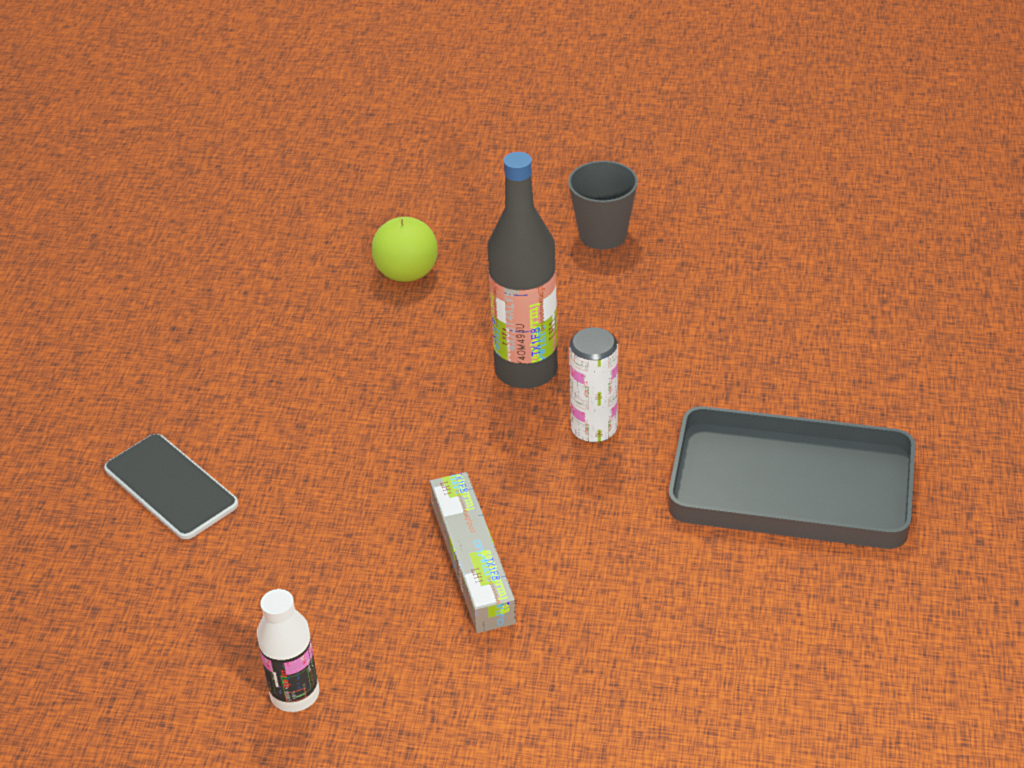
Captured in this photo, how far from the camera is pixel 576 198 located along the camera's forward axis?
218.4 centimetres

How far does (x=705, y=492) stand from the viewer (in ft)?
6.25

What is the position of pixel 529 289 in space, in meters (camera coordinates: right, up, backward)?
(0.020, 0.106, -1.944)

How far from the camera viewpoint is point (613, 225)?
2201 mm

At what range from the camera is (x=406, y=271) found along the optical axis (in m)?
2.16

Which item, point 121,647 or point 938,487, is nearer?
point 121,647

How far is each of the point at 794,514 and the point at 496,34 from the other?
1.06m

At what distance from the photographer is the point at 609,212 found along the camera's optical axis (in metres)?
2.18

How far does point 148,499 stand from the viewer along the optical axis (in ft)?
6.31

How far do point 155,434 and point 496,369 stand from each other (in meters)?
0.40

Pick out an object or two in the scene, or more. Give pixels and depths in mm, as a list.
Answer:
- bottle [287, 653]: 1652 mm
- box [472, 553]: 1805 mm

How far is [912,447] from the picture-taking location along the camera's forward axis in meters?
1.91

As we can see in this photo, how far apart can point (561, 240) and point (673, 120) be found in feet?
1.02

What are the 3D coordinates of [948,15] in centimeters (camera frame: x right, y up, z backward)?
(66.0, 55.7, -262.0)

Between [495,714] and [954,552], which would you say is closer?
[495,714]

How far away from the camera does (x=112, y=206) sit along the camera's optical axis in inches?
92.13

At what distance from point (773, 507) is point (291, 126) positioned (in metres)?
0.97
